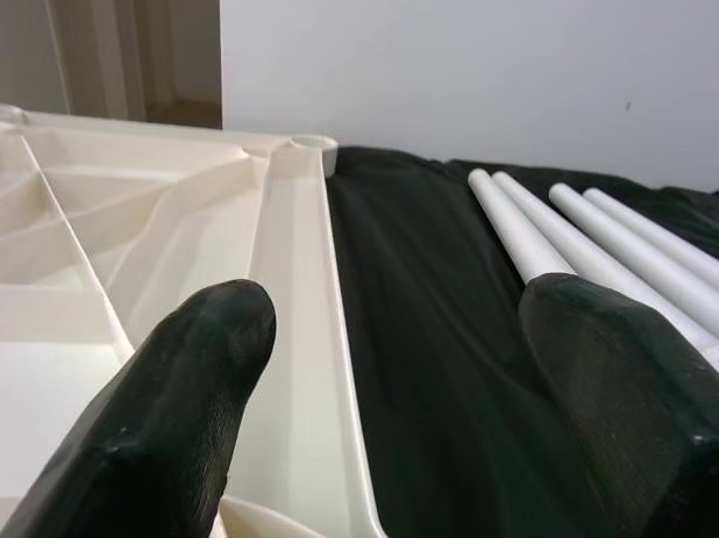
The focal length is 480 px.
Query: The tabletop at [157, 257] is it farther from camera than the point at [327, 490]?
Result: yes
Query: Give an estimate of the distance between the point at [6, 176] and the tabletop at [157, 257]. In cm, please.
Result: 18.4 cm
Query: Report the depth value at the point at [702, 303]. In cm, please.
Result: 34.1 cm
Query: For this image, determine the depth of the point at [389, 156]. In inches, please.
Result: 23.4 in
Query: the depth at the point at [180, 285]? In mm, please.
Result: 279 mm
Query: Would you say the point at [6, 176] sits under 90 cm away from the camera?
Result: yes
